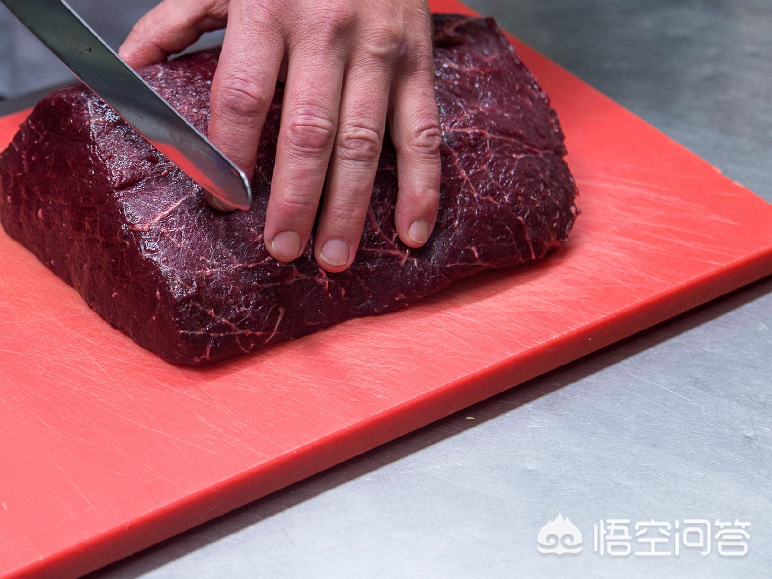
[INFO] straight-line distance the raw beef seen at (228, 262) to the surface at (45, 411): 4.3in
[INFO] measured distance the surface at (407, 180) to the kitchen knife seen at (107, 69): 5.9in
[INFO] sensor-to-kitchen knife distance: 31.7in
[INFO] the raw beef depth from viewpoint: 31.0in
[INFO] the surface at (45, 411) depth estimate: 29.7in
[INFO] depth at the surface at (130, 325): 31.2in
